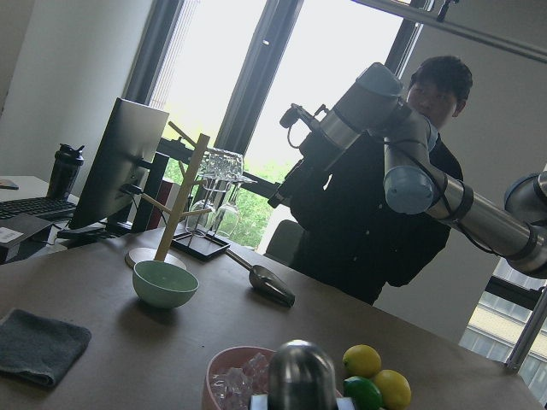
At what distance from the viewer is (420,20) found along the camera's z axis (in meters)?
1.218

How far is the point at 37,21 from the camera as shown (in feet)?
6.465

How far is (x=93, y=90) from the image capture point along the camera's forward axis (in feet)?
8.333

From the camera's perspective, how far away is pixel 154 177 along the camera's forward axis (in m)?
1.145

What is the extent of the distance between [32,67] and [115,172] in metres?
1.478

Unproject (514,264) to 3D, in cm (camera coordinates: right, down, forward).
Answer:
(47.0, 11.2, 77.6)

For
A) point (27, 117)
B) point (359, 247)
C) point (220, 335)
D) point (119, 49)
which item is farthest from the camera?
point (119, 49)

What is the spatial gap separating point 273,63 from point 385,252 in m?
1.814

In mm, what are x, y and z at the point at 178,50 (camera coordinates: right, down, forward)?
(-732, -1197, 3039)

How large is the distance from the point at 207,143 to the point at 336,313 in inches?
23.75

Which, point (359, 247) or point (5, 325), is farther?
point (359, 247)

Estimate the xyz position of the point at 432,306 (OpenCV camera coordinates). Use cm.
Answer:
(92.1, 57.8, 231.7)

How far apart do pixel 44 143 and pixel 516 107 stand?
267.0 cm

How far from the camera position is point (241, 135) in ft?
9.100

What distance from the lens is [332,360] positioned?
33.51 inches

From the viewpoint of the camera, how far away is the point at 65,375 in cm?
51.8

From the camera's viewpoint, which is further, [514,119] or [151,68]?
[151,68]

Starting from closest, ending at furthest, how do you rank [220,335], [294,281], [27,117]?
[220,335] < [294,281] < [27,117]

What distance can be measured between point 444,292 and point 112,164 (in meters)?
2.006

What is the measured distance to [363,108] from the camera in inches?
27.12

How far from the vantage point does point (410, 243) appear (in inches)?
52.32

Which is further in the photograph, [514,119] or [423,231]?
[514,119]

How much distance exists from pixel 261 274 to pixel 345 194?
45.3 cm
